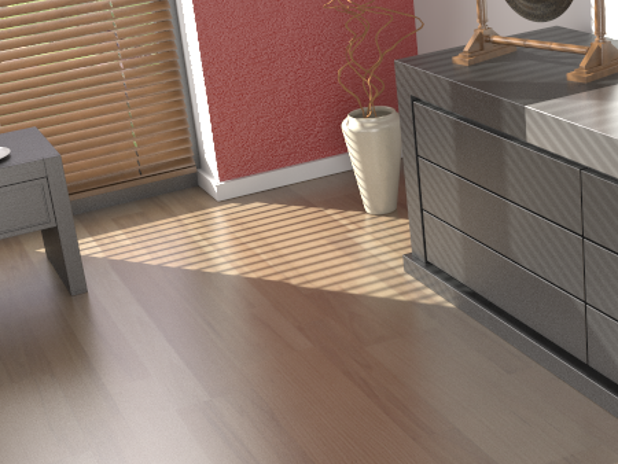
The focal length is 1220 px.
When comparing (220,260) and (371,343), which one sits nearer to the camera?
(371,343)

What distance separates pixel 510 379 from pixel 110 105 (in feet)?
6.50

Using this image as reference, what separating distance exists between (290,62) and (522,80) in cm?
146

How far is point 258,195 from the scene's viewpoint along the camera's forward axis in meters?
4.23

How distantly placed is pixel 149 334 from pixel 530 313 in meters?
1.02

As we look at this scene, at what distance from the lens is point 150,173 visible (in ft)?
14.1

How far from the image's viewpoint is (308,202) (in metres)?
4.10

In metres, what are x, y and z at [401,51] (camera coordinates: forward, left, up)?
(4.35, -0.33, 0.64)

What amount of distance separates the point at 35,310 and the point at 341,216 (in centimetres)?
104

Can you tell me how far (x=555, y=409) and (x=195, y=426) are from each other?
0.79 m

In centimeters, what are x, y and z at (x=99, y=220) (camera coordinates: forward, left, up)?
(418, 72, 4)

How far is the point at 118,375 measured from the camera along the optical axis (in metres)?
3.02

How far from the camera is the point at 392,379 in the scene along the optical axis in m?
2.84

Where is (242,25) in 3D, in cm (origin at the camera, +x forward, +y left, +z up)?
(410, 22, 69)

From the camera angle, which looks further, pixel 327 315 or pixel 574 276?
pixel 327 315

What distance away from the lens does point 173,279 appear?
3588 millimetres

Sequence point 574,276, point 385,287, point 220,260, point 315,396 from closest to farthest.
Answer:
point 574,276 → point 315,396 → point 385,287 → point 220,260

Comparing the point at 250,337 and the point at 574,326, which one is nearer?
the point at 574,326

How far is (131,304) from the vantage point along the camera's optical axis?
3.45m

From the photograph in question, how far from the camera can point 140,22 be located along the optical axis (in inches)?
163

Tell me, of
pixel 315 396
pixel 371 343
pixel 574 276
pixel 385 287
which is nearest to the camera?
pixel 574 276

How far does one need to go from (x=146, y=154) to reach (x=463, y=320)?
1602mm

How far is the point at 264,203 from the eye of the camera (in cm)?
414
